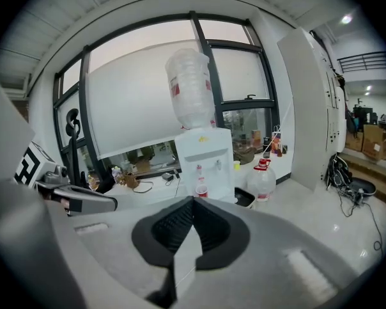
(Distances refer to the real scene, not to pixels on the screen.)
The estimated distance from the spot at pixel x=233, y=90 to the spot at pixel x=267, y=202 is 131 cm.
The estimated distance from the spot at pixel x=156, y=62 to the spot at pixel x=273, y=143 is 177 cm.
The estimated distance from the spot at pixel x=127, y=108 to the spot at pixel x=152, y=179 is 89 cm.
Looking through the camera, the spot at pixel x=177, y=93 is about 47 cm away.
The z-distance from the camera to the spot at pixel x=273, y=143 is 105 cm.
